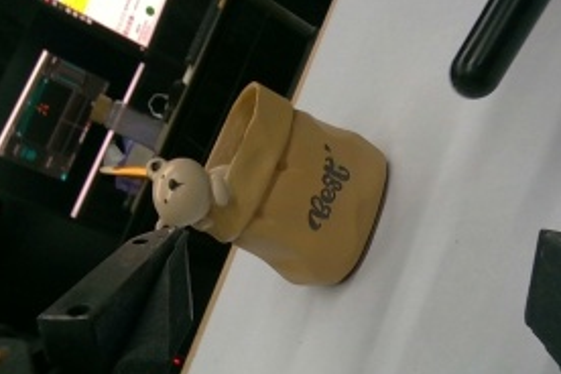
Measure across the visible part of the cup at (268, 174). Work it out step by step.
Physical span ~ 7.0 cm
Endpoints: (239, 247), (296, 108)
Span in the image = sqrt((296 - 239)**2 + (247 - 108)**2) = 150 px
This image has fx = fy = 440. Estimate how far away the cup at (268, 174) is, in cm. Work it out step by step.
Depth = focal length * physical span / span in the image = 440 * 7.0 / 150 = 20.5 cm
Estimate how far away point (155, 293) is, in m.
0.085
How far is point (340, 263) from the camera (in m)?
0.212
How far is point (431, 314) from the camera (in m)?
0.163
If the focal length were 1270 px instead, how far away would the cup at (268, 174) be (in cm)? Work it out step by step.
Depth = focal length * physical span / span in the image = 1270 * 7.0 / 150 = 59.3 cm
